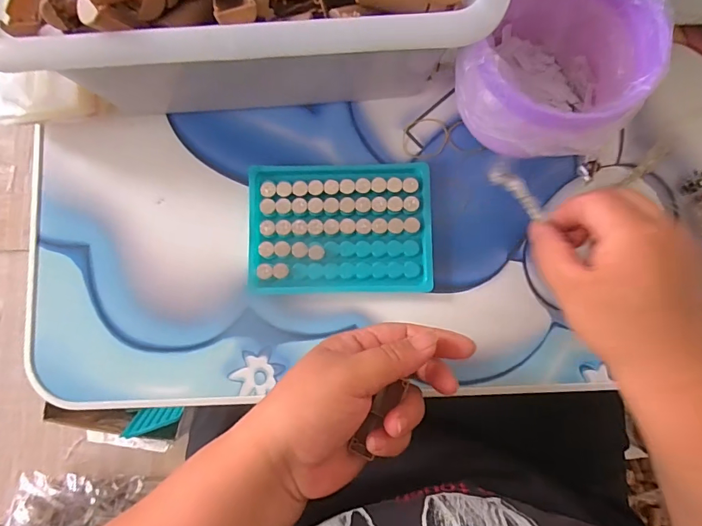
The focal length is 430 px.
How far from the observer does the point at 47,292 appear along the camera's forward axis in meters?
0.317

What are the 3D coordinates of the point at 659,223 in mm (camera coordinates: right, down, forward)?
(166, -21, 231)

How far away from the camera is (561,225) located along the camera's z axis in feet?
0.901

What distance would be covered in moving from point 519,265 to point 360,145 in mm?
149

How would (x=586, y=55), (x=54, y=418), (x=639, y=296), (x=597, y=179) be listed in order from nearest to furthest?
1. (x=639, y=296)
2. (x=586, y=55)
3. (x=597, y=179)
4. (x=54, y=418)

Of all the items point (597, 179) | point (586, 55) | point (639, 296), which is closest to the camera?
point (639, 296)

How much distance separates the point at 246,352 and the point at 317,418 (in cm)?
11.1

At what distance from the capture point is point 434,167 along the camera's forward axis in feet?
1.056

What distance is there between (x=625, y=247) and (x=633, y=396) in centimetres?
8.4

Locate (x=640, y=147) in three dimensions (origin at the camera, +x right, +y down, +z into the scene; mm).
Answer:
(216, -86, 319)

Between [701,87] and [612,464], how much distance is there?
0.304 meters

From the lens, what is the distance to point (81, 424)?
0.693m

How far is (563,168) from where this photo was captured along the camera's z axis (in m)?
0.316

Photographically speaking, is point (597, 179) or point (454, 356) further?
point (597, 179)

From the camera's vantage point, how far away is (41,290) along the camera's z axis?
31.6cm

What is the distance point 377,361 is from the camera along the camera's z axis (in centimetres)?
23.2

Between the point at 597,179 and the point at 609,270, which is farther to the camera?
the point at 597,179

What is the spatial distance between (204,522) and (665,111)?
41.6 centimetres

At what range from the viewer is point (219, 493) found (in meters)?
0.211

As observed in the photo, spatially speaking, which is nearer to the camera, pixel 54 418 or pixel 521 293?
pixel 521 293

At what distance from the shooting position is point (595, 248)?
0.245 m

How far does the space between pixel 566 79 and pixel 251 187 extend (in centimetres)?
24.4

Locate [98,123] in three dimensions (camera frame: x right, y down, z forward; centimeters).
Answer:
(-19.2, -10.6, 32.5)
